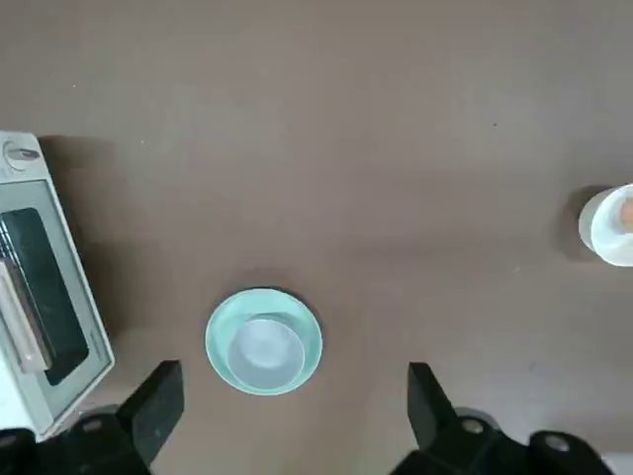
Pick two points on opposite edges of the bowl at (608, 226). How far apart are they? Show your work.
Real size ≈ 10.2 cm
Edges: (605, 190), (605, 261)
Apparent size = 261 − 190 = 71 px
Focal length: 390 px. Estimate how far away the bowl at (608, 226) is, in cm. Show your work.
Depth = focal length × real size / apparent size = 390 × 10.2 / 71 = 56.0 cm
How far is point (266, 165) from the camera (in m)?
0.565
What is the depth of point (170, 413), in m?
0.131
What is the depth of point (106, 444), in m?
0.087
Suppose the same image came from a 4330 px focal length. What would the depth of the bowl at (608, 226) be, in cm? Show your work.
Depth = focal length × real size / apparent size = 4330 × 10.2 / 71 = 622.1 cm
